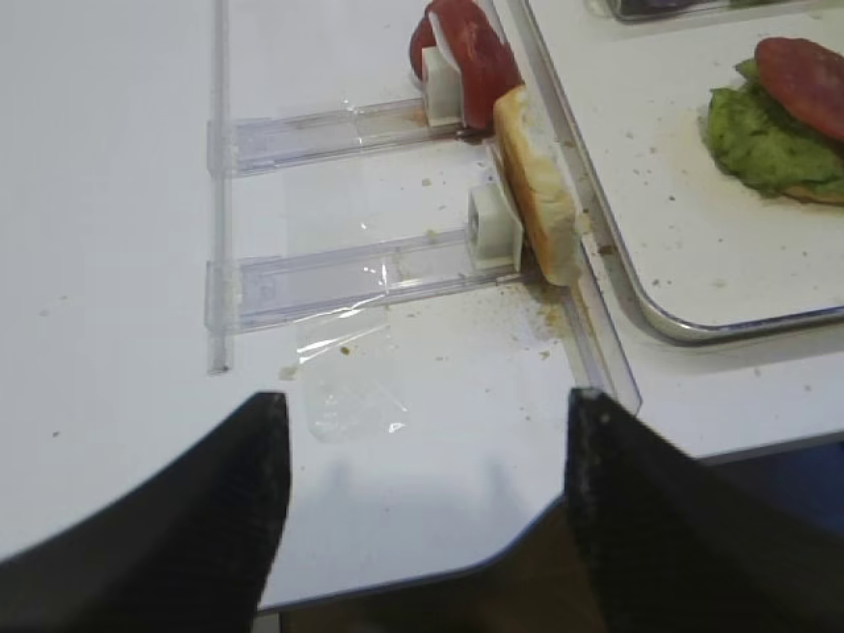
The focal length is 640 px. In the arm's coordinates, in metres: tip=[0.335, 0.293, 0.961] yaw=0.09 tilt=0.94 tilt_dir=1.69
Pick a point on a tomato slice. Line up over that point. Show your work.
Tomato slice: pixel (801, 73)
Going straight down, the gripper lands at: (436, 573)
Offset right in the picture ≈ 0.187 m
Offset up in the picture ≈ 0.223 m
Picture right, in the arm's axes = (cos(yaw), sin(yaw)) = (cos(0.09), sin(0.09)) = (0.996, 0.090)
Picture up, in the arm's axes = (-sin(yaw), cos(yaw)) = (-0.090, 0.996)
Move = offset right · picture right + offset up · picture up = 0.187 · (0.996, 0.090) + 0.223 · (-0.090, 0.996) = (0.166, 0.239) m
Target = tip + move = (0.335, 0.293) + (0.166, 0.239) = (0.501, 0.532) m
Distance to move = √(0.166² + 0.239²) = 0.291 m
Lined up already (within 0.02 m)? 0.291 ≥ 0.02, so no
